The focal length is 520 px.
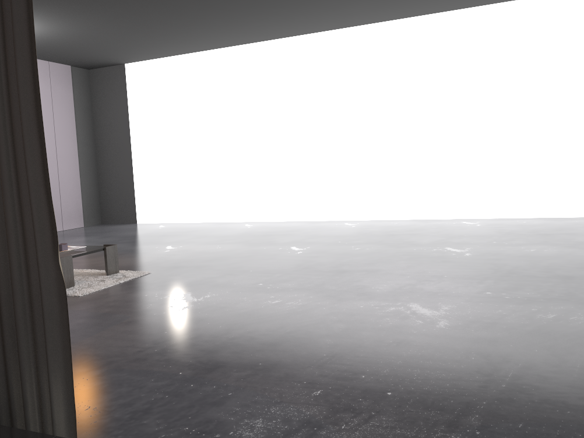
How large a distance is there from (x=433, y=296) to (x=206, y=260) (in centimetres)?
265

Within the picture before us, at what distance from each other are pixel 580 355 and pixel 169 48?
7790 mm

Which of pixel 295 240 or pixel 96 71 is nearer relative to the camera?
pixel 295 240

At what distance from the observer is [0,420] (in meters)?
1.59

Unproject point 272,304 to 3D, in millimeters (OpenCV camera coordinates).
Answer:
(-131, 578, 3507)

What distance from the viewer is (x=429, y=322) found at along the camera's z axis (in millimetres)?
2944

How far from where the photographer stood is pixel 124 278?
463 cm

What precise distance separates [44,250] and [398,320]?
211cm

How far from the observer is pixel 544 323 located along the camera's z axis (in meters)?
2.81

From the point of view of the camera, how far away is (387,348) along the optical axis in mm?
2588

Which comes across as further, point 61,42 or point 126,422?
point 61,42

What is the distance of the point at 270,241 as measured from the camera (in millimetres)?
6446

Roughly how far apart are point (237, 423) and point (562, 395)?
1230mm

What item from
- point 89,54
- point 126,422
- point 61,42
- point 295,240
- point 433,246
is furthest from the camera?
point 89,54

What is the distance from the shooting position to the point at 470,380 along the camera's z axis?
2.17 metres

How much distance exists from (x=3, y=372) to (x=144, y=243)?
5518 mm

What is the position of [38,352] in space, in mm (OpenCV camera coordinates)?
(-735, 385, 1515)

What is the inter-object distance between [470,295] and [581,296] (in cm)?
66

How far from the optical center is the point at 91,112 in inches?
390

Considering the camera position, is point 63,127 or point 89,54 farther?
point 63,127

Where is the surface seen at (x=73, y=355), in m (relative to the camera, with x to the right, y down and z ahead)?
(-1.15, 0.72, 2.75)

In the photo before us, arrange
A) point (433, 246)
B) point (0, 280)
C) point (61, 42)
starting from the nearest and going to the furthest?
point (0, 280) → point (433, 246) → point (61, 42)

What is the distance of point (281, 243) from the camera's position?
6.25 m
